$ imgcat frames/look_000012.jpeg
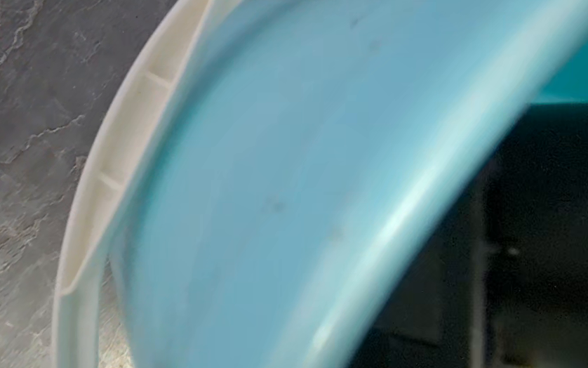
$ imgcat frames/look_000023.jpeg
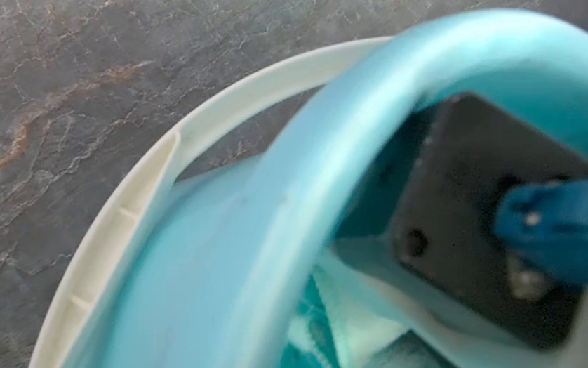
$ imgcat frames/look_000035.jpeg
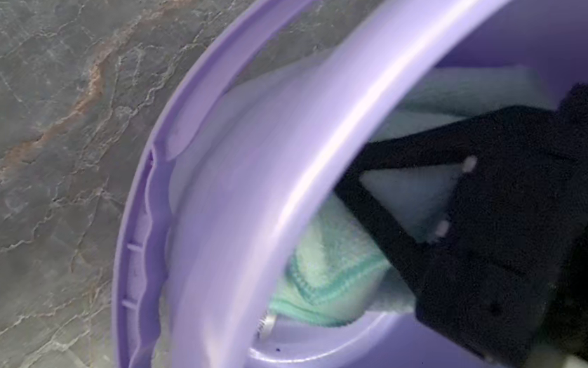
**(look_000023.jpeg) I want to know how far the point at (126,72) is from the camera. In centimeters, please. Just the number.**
29.3

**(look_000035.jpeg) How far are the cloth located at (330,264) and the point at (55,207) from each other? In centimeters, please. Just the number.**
16.1

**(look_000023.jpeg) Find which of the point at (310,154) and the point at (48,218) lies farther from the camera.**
point at (48,218)

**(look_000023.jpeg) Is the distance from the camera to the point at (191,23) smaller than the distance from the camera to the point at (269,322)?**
no

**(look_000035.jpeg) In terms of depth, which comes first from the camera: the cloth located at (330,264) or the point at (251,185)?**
point at (251,185)

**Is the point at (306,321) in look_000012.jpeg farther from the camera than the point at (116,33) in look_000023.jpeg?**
no

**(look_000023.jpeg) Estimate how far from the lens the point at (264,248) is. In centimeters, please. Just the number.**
6.9

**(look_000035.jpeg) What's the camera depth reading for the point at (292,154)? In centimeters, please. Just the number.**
7.1

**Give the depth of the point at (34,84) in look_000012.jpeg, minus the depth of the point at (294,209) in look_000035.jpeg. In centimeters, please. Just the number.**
15.5

